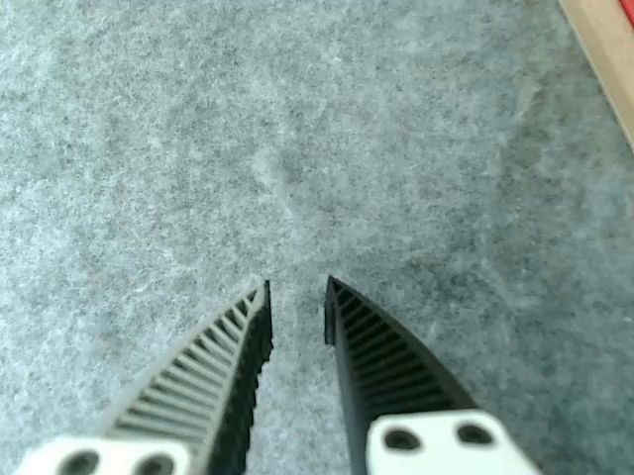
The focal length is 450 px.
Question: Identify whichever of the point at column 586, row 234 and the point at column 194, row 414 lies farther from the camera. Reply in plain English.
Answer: Of the point at column 586, row 234 and the point at column 194, row 414, the more distant from the viewpoint is the point at column 586, row 234.

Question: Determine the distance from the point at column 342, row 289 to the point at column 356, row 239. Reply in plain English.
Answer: Measured point to point, the point at column 342, row 289 and the point at column 356, row 239 are 0.027 meters apart.

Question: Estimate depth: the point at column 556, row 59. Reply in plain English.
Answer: The estimated depth of the point at column 556, row 59 from the camera is 0.142 meters.

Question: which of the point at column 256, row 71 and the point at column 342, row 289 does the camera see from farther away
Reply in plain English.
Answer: Comparing the point at column 256, row 71 with the point at column 342, row 289, the object at greater depth is the point at column 256, row 71.

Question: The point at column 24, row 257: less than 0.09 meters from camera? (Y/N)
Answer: N

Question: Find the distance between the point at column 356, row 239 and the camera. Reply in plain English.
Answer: Looking through the camera, the point at column 356, row 239 is about 0.147 meters away.

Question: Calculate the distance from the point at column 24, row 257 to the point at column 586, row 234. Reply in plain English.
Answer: The point at column 24, row 257 and the point at column 586, row 234 sit about 0.201 meters from each other.

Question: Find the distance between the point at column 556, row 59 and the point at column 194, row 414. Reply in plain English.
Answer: The estimated distance from the point at column 194, row 414 to the point at column 556, row 59 is 0.145 meters.

